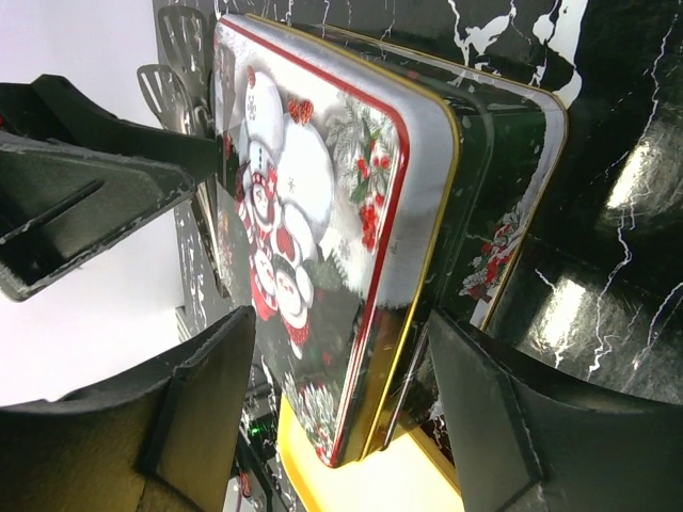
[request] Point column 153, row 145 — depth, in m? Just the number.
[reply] 0.256
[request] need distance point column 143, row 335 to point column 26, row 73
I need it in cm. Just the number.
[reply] 45.5
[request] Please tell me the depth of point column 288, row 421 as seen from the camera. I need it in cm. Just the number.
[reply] 40.1
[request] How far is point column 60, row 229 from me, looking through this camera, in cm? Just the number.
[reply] 17.7
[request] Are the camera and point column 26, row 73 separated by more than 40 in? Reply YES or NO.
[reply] NO
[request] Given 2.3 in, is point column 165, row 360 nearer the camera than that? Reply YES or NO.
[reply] NO
